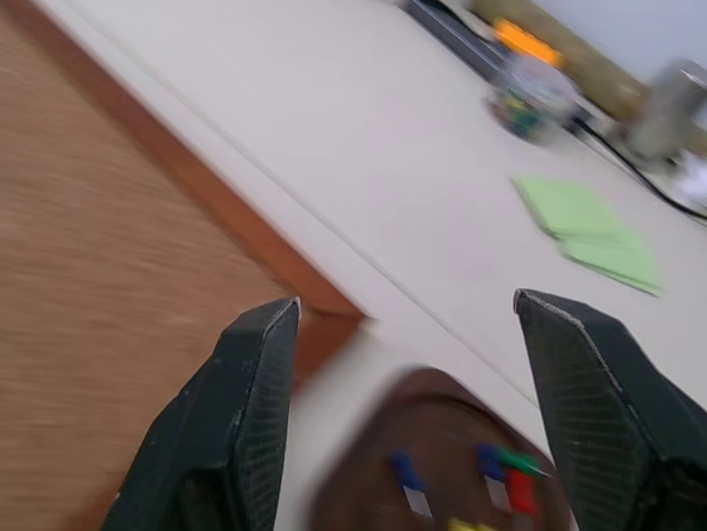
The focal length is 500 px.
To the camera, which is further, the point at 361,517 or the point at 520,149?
the point at 520,149

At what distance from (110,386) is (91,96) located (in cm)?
14.3

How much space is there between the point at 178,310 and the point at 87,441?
0.171ft

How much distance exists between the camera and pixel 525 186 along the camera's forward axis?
0.371 metres

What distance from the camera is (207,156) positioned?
9.92 inches

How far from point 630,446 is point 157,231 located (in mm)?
180

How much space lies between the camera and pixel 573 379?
3.07 inches

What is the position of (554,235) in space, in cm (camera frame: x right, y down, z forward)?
(14.0, -2.1, 34.3)

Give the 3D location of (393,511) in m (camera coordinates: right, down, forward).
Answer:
(0.014, 0.085, 0.172)

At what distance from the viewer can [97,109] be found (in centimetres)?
22.4

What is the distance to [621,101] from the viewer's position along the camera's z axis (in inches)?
20.47

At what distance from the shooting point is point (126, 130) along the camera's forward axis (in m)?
0.223

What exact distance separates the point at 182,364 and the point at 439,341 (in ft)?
0.403

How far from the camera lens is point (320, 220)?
0.848 ft

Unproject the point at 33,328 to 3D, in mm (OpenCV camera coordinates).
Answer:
(-101, 20, 158)

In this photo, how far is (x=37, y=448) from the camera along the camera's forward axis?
0.139 meters

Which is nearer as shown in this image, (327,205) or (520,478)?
(520,478)

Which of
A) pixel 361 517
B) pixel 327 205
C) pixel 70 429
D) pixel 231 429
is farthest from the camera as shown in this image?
pixel 327 205

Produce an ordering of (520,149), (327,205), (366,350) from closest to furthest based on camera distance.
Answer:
(366,350)
(327,205)
(520,149)

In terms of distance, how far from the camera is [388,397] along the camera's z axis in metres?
0.199

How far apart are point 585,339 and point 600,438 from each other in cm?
1.4

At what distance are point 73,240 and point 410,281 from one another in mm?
154
